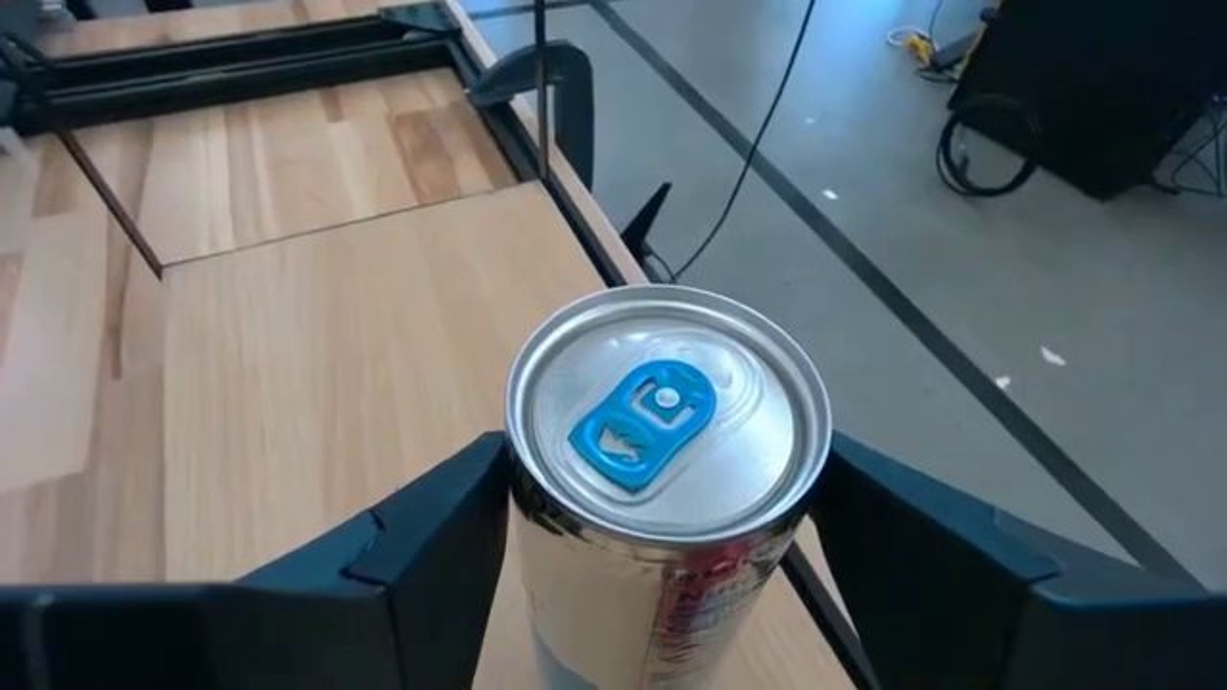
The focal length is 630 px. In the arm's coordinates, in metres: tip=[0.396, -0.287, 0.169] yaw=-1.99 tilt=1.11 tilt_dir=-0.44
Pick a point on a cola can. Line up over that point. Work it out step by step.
Cola can: at (671, 409)
Where the gripper would land: (668, 454)
Offset right in the image ~ -0.001 m
Offset up in the image ~ 0.000 m
Image right, in the arm's axes = (cos(yaw), sin(yaw)) = (cos(-1.99), sin(-1.99)) = (-0.407, -0.913)
Image up, in the arm's axes = (-sin(yaw), cos(yaw)) = (0.913, -0.407)
Move = offset right * image right + offset up * image up = -0.001 * (-0.407, -0.913) + 0.000 * (0.913, -0.407) = (0.000, 0.001) m
New position = tip + move = (0.396, -0.287) + (0.000, 0.001) = (0.396, -0.286) m
Distance to move = sqrt(0.000**2 + 0.001**2) = 0.001 m
Already lined up (within 0.02 m)? 0.001 < 0.02, so yes
